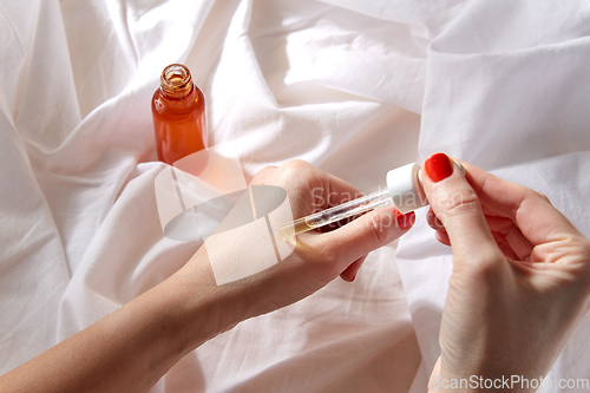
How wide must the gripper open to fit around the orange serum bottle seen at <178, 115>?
3.3 cm
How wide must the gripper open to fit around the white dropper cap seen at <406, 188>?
2.3 cm
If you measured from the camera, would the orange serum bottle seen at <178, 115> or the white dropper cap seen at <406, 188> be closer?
the white dropper cap
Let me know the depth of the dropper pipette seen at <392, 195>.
36.7 cm
